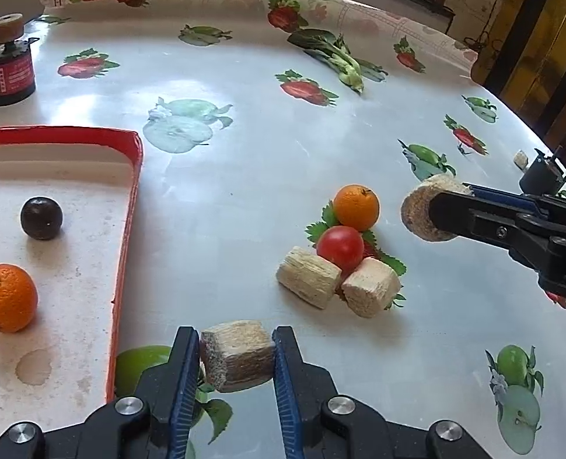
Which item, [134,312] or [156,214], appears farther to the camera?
[156,214]

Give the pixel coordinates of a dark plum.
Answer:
(40, 218)

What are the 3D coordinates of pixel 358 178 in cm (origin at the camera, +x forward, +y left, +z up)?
(32.2, -6.9, 4.6)

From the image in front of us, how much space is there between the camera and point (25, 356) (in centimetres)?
14.2

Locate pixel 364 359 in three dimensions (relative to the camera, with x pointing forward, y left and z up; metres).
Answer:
(0.205, -0.051, -0.078)

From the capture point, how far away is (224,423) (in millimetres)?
158

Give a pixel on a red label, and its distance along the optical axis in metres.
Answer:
[8, 71], 0.248 metres

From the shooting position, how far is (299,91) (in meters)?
0.411

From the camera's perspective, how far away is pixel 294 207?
10.74 inches

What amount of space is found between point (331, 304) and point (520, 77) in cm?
153.6

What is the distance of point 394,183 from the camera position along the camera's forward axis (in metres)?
0.335

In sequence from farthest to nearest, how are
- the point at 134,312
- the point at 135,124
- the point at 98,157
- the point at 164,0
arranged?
the point at 164,0 > the point at 135,124 > the point at 98,157 > the point at 134,312

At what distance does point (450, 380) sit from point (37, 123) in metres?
0.396

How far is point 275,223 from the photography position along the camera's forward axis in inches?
10.12

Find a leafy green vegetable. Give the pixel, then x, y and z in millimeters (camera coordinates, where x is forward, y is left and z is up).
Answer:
[336, 55], at (493, -87, 260)

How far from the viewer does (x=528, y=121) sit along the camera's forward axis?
1243 millimetres

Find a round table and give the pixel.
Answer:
[310,166]

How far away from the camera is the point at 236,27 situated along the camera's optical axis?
0.526 metres

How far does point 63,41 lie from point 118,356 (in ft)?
1.502

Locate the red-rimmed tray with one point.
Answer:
(121,233)

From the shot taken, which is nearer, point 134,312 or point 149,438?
point 149,438

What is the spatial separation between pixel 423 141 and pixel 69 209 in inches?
15.65
